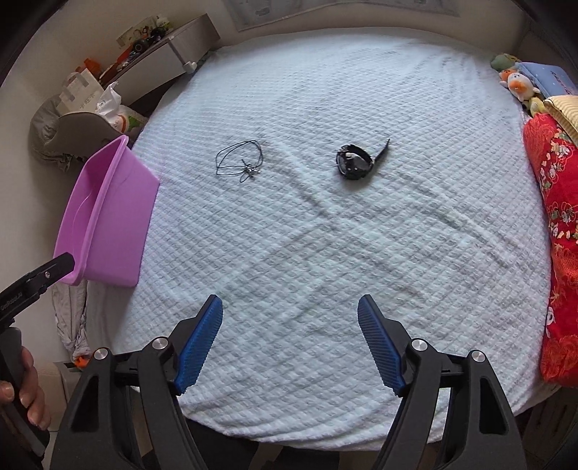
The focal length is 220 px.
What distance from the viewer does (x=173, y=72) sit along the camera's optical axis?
628 millimetres

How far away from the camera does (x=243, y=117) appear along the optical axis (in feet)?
1.704

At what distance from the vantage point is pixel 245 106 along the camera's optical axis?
53.8cm

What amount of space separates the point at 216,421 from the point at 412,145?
676mm

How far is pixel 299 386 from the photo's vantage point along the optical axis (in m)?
0.302

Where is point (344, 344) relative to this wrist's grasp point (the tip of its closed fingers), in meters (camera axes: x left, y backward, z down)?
(-0.081, -0.180, 0.111)

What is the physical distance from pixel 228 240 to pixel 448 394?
1.604 ft

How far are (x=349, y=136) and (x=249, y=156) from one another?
224 mm

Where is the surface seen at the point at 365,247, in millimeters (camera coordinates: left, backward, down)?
(-119, -343, 1)

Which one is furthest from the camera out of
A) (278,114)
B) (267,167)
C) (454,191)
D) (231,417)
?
(278,114)

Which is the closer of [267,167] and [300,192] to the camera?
[300,192]

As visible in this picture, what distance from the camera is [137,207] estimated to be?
44.0 centimetres

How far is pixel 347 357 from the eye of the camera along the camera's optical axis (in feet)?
0.990

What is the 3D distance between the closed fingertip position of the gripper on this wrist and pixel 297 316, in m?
0.221

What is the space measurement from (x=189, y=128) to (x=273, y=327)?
618mm

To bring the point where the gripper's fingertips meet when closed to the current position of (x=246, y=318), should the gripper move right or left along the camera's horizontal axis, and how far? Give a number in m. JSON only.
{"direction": "left", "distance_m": 0.075}

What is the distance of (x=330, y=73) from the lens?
1.667 feet

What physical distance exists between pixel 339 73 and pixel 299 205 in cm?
47.4

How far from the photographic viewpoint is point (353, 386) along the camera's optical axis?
0.283 meters

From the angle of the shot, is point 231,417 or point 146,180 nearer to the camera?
point 231,417

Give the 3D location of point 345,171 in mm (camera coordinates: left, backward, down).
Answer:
(-99, -375, -135)

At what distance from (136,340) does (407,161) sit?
71.0 centimetres

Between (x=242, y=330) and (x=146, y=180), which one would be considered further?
(x=146, y=180)

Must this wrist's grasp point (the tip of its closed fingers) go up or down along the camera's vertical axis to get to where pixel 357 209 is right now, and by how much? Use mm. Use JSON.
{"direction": "up", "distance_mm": 100}

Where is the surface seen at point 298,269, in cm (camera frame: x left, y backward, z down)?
(-1.4, -36.2, 3.7)

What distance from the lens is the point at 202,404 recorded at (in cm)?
32.0

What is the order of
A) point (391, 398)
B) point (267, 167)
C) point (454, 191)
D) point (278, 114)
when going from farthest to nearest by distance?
point (278, 114) > point (267, 167) > point (454, 191) > point (391, 398)
